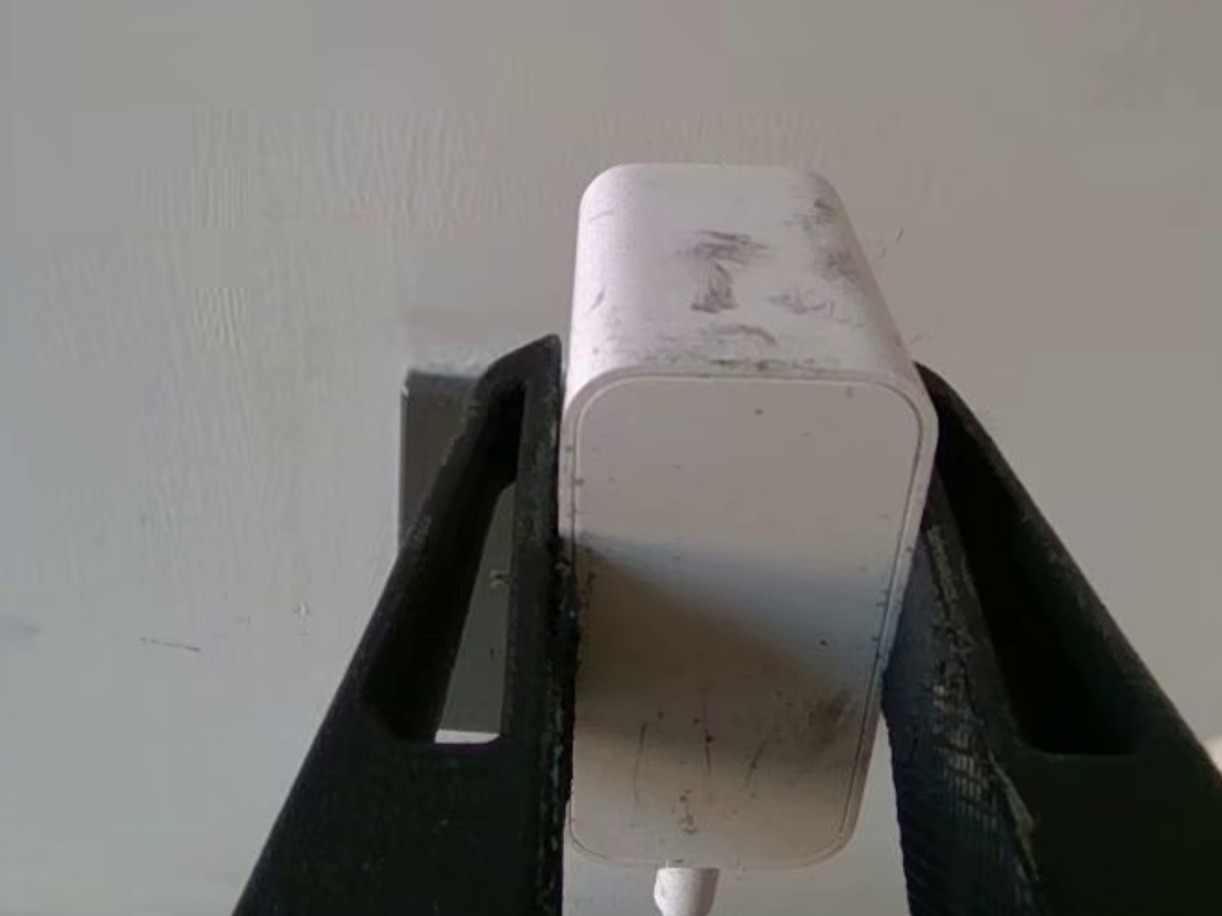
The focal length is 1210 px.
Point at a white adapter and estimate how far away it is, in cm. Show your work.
Pixel: (750, 414)
Endpoints: (561, 507), (917, 527)
Apparent size = √((917 − 561)² + (527 − 507)²) = 357 px
Real size ≈ 2.8 cm
Distance from the camera = focal length × real size / apparent size = 1210 × 2.8 / 357 = 9.5 cm
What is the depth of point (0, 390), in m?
0.232
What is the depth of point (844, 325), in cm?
9.5
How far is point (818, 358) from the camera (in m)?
0.090
